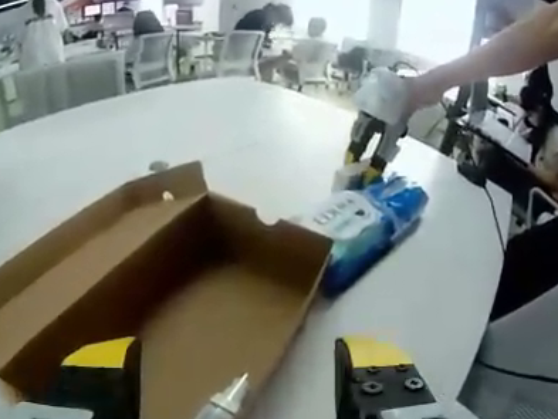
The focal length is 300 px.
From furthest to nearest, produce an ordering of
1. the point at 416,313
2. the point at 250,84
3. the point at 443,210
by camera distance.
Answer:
the point at 250,84, the point at 443,210, the point at 416,313

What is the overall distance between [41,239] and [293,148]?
20.88 inches

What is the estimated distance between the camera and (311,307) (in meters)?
0.333

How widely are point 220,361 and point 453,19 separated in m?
5.071

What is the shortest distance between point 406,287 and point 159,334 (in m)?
0.313

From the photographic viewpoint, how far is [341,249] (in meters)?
0.334

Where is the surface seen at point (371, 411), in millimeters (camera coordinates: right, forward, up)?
(27, 66, -54)

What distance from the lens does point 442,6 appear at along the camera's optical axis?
330.9 centimetres

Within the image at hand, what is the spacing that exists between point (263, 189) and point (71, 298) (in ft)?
1.197

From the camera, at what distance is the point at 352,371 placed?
0.085m

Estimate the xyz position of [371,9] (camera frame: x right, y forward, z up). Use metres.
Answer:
(1.657, 3.994, 3.242)

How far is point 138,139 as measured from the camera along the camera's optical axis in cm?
62.3

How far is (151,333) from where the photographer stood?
26.9cm

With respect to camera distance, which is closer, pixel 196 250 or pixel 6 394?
pixel 6 394

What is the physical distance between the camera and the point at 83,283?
8.62 inches

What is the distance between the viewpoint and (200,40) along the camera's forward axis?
11.501 ft

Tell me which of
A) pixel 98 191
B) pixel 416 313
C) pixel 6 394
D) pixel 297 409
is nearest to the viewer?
pixel 6 394

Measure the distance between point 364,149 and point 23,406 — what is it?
1.730 ft

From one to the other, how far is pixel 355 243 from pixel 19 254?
0.398 meters

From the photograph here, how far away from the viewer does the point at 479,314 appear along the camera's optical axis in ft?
1.130

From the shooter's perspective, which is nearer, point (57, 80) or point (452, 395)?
point (452, 395)

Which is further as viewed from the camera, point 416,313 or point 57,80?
point 57,80

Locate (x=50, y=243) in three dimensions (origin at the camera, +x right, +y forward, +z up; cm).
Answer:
(-27.4, 28.6, -4.2)
